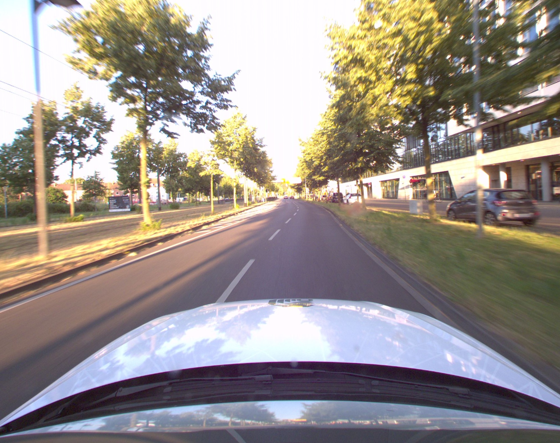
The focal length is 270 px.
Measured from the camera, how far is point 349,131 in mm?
9803

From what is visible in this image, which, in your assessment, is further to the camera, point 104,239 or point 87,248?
point 104,239

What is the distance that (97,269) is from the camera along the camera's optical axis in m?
6.04

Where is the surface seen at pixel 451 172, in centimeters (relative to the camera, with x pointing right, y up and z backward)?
(1976, 555, -3055)

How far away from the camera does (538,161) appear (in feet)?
72.7

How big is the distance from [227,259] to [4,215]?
4920 centimetres

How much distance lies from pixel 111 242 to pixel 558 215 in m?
18.6

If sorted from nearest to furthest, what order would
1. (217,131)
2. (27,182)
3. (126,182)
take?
(217,131) → (27,182) → (126,182)

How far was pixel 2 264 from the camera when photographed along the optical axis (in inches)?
227

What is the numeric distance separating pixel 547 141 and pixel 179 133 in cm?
2483

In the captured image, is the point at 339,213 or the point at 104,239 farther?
the point at 339,213

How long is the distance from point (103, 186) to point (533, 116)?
165 ft

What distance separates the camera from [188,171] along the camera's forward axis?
4940cm

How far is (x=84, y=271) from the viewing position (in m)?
5.87

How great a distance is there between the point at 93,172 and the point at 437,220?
154 ft

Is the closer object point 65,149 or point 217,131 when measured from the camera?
point 217,131

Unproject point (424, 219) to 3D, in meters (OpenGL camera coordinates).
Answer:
(5.25, 0.10, -9.86)

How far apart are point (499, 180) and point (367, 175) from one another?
3713 centimetres

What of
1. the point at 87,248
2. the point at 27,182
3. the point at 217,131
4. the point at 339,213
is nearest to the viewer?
the point at 87,248

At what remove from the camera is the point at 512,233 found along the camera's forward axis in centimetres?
741

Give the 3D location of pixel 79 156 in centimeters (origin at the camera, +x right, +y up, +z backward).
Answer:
(-1623, 526, -2216)

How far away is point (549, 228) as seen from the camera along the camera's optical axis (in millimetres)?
9097

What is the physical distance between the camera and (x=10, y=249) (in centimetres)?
857
